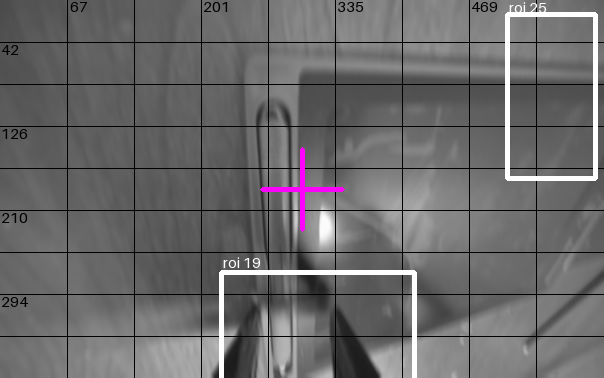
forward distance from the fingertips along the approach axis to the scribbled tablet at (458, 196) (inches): 0.9
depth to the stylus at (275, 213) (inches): 2.8
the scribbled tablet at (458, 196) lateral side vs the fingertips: right
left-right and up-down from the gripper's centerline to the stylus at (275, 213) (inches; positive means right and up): [-0.3, +2.0]
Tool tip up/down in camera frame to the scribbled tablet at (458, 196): up
